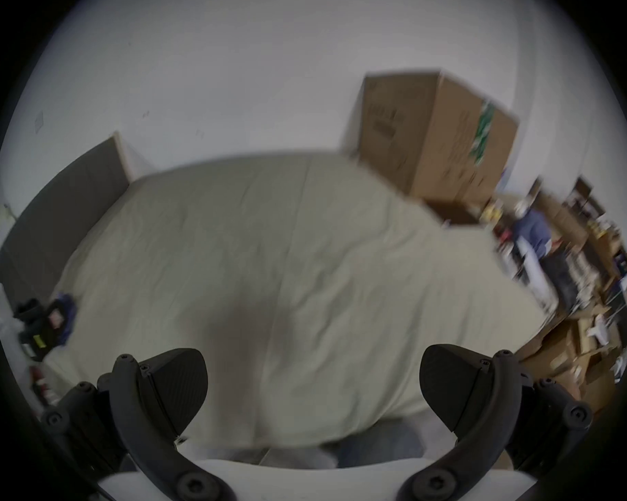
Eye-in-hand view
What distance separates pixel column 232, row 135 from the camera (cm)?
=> Approx. 91.2cm
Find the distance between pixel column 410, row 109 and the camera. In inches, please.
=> Approx. 20.8in
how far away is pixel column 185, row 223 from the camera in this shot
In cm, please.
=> Approx. 50.4cm
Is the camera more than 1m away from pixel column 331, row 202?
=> No
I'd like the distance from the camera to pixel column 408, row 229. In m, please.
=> Approx. 0.520m
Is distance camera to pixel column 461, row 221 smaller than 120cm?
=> Yes
